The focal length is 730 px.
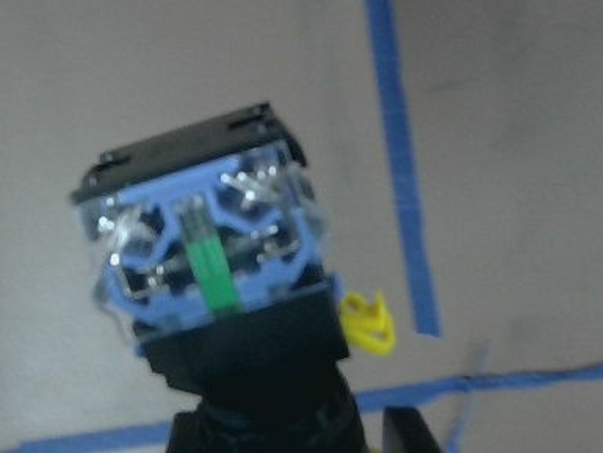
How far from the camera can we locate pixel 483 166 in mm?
292

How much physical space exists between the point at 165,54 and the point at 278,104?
0.048 metres

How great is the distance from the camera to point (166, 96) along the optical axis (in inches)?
11.03

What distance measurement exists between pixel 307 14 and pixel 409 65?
4.4 cm

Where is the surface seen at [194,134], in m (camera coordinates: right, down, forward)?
(-0.018, -0.016, 0.121)

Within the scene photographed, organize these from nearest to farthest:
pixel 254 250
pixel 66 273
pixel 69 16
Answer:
pixel 254 250 → pixel 69 16 → pixel 66 273

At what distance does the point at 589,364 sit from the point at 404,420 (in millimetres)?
186

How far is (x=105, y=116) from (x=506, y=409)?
0.671 ft

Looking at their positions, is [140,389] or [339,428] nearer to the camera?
[339,428]

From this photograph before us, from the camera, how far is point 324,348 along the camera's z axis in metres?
0.118

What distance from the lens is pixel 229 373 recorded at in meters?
0.119

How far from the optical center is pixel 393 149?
289 millimetres

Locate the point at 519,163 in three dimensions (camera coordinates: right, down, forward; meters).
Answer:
(0.085, -0.025, 0.293)

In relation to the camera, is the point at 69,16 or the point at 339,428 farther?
the point at 69,16

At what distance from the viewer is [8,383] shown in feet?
0.997

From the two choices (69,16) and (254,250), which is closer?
(254,250)

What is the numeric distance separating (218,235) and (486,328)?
0.219 m

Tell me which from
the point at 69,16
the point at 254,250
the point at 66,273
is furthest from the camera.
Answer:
the point at 66,273

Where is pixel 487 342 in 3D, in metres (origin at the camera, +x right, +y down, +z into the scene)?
(0.076, 0.047, 0.309)

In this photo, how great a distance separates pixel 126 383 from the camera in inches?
12.06

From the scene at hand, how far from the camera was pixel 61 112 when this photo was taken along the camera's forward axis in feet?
0.917

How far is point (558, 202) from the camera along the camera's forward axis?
11.68 inches

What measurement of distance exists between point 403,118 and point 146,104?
101 mm
